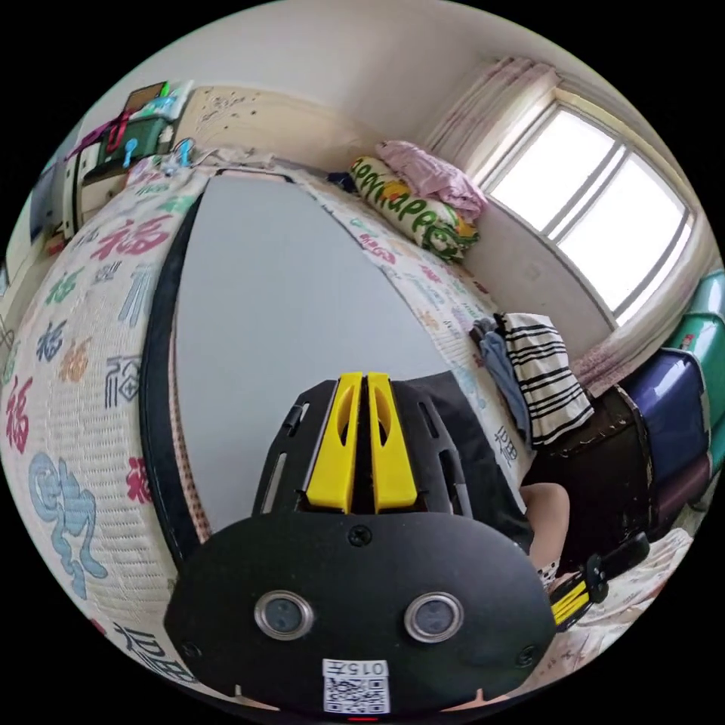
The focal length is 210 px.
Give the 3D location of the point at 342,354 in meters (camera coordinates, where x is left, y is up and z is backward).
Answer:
(0.043, 0.031, -0.386)

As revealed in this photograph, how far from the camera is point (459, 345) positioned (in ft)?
2.284

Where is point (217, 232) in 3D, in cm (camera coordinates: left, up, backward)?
(40.5, 37.8, -41.8)

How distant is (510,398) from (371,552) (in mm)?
783

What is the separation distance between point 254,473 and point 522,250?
6.810 ft

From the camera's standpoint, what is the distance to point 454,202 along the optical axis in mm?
1203

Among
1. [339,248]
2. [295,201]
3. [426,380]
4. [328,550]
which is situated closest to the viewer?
[328,550]

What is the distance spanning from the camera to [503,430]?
560mm

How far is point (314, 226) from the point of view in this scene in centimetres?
67.1

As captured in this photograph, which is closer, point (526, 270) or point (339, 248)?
point (339, 248)

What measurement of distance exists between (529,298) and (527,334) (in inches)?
44.29

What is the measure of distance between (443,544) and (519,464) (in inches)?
27.61

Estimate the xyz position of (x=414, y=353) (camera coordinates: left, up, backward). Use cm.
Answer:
(-11.5, 4.3, -49.6)

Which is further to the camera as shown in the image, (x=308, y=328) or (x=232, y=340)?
(x=308, y=328)

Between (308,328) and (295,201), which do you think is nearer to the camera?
(308,328)

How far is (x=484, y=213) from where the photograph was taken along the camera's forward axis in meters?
1.383

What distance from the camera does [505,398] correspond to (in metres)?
0.670

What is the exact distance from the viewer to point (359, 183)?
4.803 ft

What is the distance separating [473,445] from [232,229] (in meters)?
0.836

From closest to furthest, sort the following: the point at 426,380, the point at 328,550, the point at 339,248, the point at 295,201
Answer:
the point at 328,550 < the point at 426,380 < the point at 339,248 < the point at 295,201

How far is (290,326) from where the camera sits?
364mm

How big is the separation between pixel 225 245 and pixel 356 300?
0.366 metres

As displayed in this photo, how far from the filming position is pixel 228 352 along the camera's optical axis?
11.06 inches
